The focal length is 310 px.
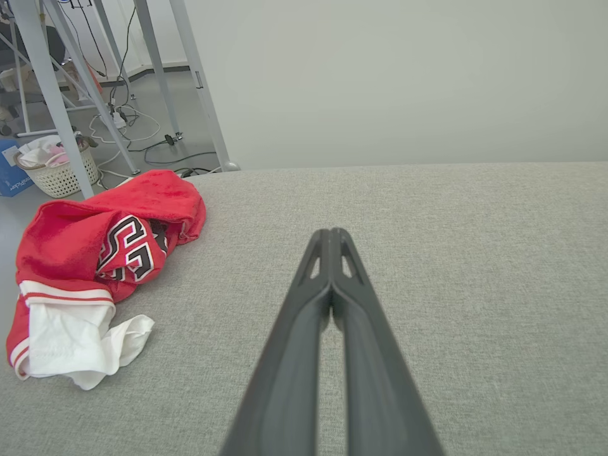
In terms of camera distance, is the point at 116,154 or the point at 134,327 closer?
the point at 134,327

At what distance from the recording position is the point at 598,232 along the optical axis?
0.28 m

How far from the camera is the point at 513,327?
22.4 cm

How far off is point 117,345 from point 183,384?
2.29 inches

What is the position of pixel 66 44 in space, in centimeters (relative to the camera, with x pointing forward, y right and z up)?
(103.6, -81.5, 63.0)

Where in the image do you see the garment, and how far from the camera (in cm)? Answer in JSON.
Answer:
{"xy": [78, 247], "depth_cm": 25.2}

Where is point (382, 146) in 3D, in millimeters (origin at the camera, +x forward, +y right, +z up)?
(659, 170, 178)

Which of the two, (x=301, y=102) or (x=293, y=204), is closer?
(x=293, y=204)

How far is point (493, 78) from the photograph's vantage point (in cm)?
52.9

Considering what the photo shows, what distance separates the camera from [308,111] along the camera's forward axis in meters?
0.64

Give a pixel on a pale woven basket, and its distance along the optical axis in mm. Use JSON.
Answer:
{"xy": [59, 174], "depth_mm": 1166}

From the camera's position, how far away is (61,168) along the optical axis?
1.16m

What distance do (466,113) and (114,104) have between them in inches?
88.10

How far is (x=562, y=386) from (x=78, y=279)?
366 mm

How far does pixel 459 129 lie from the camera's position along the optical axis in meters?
0.60

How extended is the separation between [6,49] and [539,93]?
2.50 metres

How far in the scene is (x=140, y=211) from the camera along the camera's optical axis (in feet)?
0.96

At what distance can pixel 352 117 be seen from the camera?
630 mm
